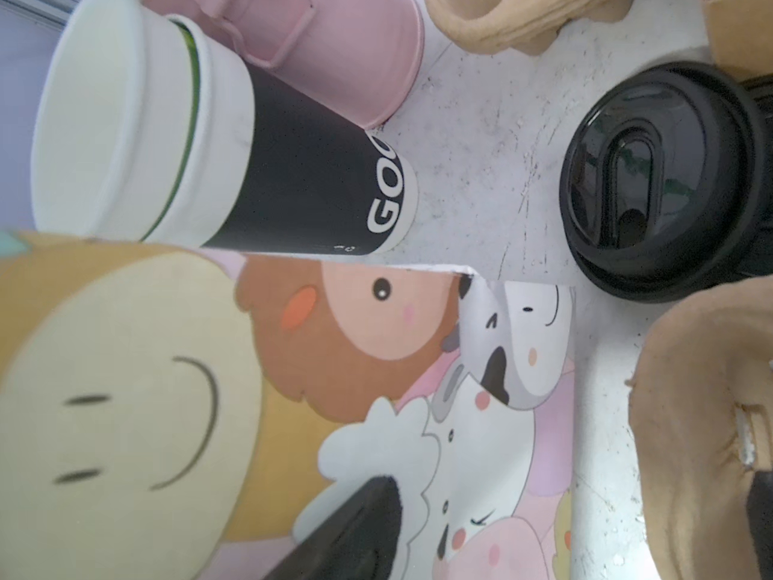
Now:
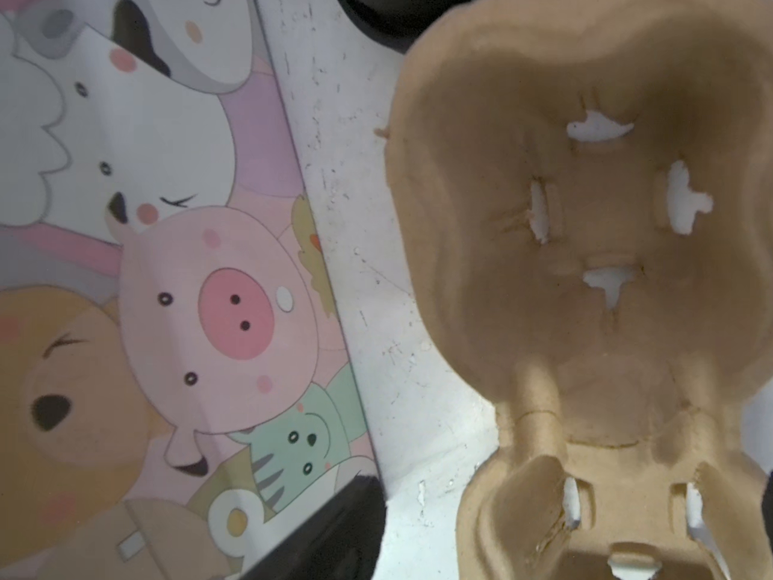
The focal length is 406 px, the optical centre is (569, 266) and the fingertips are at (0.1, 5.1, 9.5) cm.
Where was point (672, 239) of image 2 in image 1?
out of view
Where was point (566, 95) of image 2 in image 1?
out of view
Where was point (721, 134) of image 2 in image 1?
out of view
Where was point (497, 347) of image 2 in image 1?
out of view
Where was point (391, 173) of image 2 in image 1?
[633, 416]
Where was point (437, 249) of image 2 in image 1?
[672, 488]
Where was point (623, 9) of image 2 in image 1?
out of view
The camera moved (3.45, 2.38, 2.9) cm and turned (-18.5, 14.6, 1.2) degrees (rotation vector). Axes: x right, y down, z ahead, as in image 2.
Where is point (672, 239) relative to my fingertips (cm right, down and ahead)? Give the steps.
Same point in image 1: out of view, so can't triangulate
Depth by eye ≈ 13.3 cm
Right of the camera = (x − centre x) × depth ÷ focal length = (672 − 569) × 13.3 ÷ 406 = 3.4 cm
Down from the camera = (y − centre y) × depth ÷ focal length = (239 − 266) × 13.3 ÷ 406 = -0.9 cm
Offset = (right, down, depth) − fingertips = (3.4, -0.9, 13.3) − (0.1, 5.1, 9.5) = (3.3, -6.0, 3.8) cm
Would the fingertips close on that exact spot? no
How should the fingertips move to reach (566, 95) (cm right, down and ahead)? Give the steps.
Same point in image 1: out of view, so can't triangulate
Depth by eye ≈ 10.8 cm
Right of the camera ≈ -0.1 cm
Down from the camera ≈ -4.2 cm
Offset = (right, down, depth) − fingertips = (-0.1, -4.2, 10.8) − (0.1, 5.1, 9.5) = (-0.2, -9.3, 1.3) cm
Would the fingertips close on that exact spot? no
